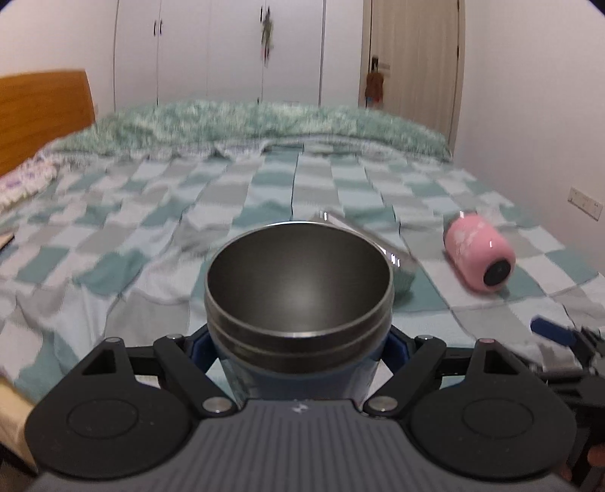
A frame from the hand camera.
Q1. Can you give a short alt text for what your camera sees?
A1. Gripper holding a metal-lined container over a checked bed

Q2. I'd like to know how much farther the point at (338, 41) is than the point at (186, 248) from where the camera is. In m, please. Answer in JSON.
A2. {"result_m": 1.29}

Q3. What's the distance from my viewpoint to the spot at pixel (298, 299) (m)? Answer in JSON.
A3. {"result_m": 0.15}

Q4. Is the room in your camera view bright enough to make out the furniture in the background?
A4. Yes, the room is lit well enough to make out the bed, cupboards and door.

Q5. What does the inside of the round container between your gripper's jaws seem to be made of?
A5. It seems to be made of smooth, shiny metal, probably steel.

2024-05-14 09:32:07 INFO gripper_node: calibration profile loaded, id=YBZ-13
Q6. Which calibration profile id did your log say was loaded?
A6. YBZ-13

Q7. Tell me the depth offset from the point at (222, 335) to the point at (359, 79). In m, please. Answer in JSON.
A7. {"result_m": 1.73}

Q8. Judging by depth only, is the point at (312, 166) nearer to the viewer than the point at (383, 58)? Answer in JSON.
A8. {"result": true}

